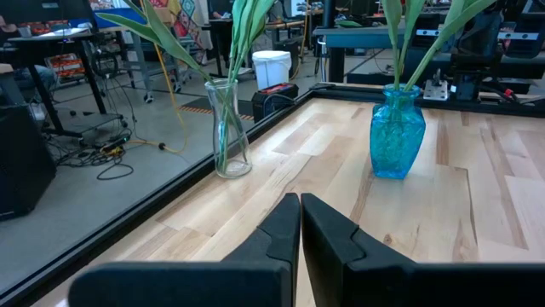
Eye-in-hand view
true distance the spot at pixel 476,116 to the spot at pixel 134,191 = 196.7 centimetres
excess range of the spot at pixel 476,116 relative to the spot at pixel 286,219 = 50.5 centimetres
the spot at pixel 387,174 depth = 39.4 centimetres
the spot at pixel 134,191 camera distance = 191.1 centimetres
